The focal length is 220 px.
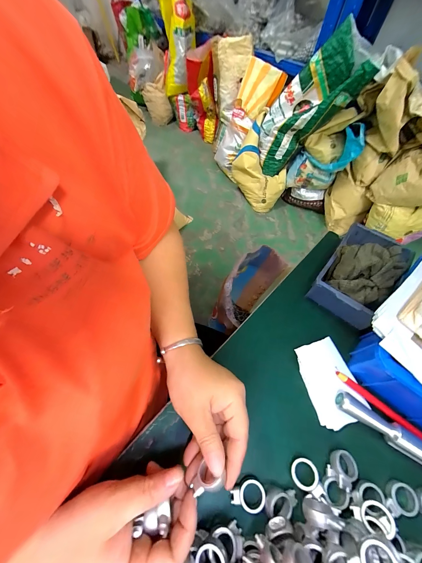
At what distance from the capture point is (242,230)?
1.37m

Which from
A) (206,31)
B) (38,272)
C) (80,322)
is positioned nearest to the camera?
(38,272)

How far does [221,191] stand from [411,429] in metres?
1.57

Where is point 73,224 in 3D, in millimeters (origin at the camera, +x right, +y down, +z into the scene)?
(-85, -35, 135)

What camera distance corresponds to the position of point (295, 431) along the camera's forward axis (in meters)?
0.25

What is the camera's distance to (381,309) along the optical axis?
0.23 meters

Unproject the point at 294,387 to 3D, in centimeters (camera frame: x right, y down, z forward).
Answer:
(10.7, 13.6, 28.1)

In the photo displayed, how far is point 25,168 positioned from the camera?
0.10 meters

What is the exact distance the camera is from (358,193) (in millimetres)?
1180

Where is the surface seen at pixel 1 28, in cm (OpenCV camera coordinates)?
(-8.7, -10.6, 9.1)

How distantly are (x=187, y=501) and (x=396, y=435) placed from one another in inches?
9.01

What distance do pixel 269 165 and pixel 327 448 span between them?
4.824 feet

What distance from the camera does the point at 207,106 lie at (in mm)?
1747

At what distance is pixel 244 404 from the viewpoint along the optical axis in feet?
0.67

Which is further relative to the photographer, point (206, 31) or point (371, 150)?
point (206, 31)

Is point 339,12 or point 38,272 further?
point 339,12

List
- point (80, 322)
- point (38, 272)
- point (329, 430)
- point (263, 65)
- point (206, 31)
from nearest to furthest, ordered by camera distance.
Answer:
point (38, 272) → point (80, 322) → point (329, 430) → point (263, 65) → point (206, 31)

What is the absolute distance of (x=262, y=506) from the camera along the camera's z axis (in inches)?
8.41

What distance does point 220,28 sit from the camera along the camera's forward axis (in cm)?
164.4

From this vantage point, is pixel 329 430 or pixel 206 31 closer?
pixel 329 430

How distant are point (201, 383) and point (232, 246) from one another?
44.87 inches

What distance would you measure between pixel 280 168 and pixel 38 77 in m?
1.51

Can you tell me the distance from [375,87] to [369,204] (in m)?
0.50
